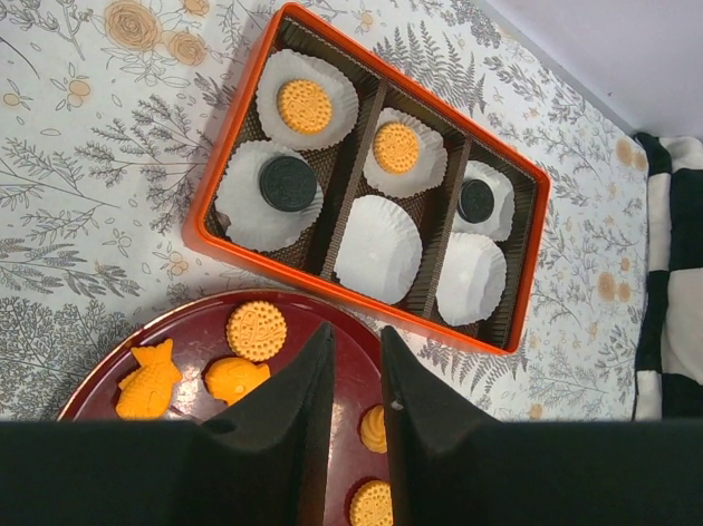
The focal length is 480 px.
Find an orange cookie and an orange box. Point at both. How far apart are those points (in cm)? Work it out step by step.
Orange cookie: at (257, 329), depth ≈ 37.9 cm
Orange box: at (411, 100), depth ≈ 43.9 cm
Difference in the image plane ≈ 23.9 cm
Depth difference = 43.9 - 37.9 = 6.0 cm
Total distance = sqrt(difference in the image plane^2 + depth difference^2) = sqrt(23.9^2 + 6.0^2) = 24.6 cm
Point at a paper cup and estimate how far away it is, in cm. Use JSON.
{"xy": [382, 245], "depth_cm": 44.9}
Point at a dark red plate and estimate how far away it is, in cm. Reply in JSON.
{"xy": [191, 323], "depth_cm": 35.8}
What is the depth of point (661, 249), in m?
0.689
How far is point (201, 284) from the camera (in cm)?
37.4
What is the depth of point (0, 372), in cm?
30.6
